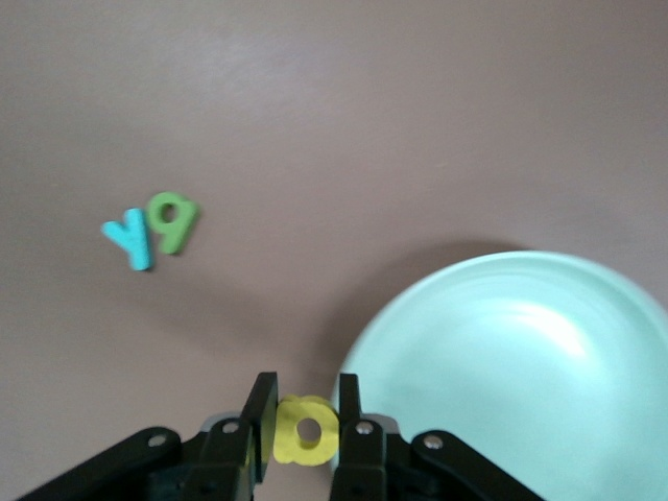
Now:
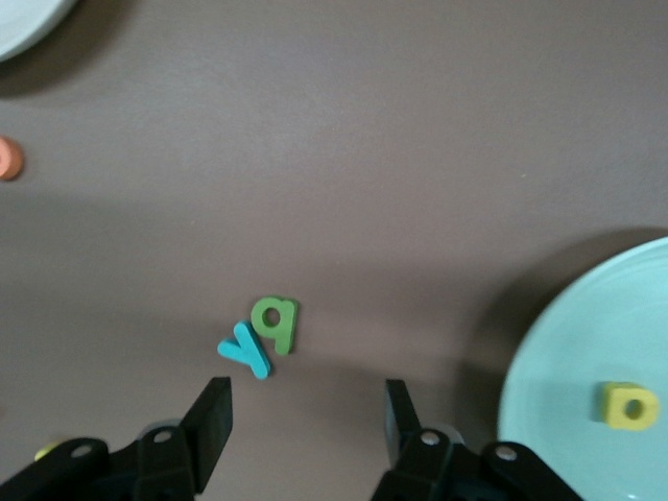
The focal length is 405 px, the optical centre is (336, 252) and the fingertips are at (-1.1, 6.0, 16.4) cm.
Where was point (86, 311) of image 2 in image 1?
out of view
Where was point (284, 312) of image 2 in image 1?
[183, 212]
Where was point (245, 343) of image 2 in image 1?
[133, 230]
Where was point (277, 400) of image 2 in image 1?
[145, 296]
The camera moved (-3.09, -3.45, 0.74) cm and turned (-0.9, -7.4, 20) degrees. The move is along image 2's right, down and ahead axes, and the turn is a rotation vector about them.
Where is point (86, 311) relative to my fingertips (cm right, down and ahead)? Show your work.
Match in image 1: out of view, so can't triangulate
Estimated depth: about 24.5 cm
Right of the camera: about -15.3 cm
Down from the camera: about 3.6 cm
From the fingertips = (right, down, depth) - fingertips = (-15.3, 3.6, 24.5) - (-1.1, 6.0, 16.4) = (-14.2, -2.4, 8.1) cm
Between the fingers? no
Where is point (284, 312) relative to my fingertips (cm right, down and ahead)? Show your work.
Match in image 1: (183, 212)
Lens distortion: small
Without the rotation = (183, 212) rotated by (0.9, 7.4, -20) degrees = (234, 251)
Shift in y = 251 - 312 = -61 px
Pixels from centre = 251 - 252 = -1 px
Depth = (focal length * move down - pixels from centre * move ahead) / shift = (405 * (-3.45) - (-1) * 0.74) / (-61) = (-1397.25 - (-0.74)) / (-61) = -1396.51 / (-61) = 22.9 cm
Right of the camera = (x - centre x) * depth / focal length = (284 - 336) * 22.9 / 405 = -2.9 cm
Down from the camera = (y - centre y) * depth / focal length = (312 - 252) * 22.9 / 405 = 3.4 cm
From the fingertips = (right, down, depth) - fingertips = (-2.9, 3.4, 22.9) - (-1.1, 6.0, 16.4) = (-1.8, -2.6, 6.5) cm
Between the fingers? no
